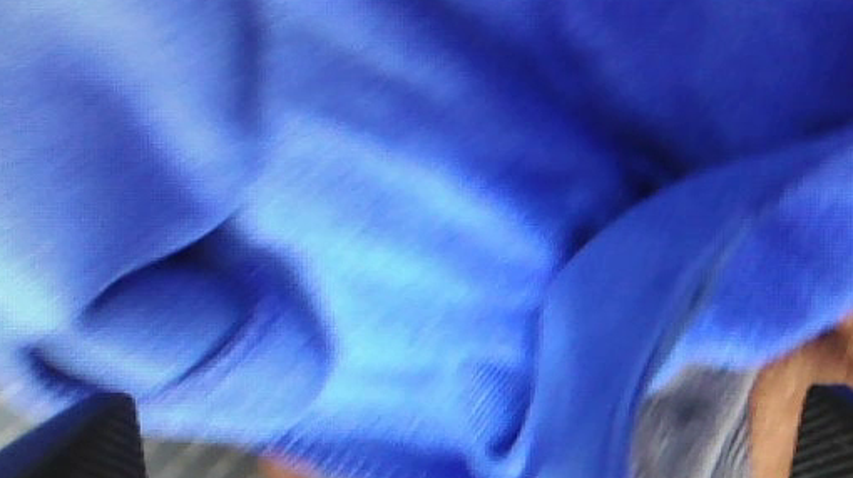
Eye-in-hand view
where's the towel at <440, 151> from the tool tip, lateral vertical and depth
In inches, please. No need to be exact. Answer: 0 inches left, 1 inch up, 2 inches forward
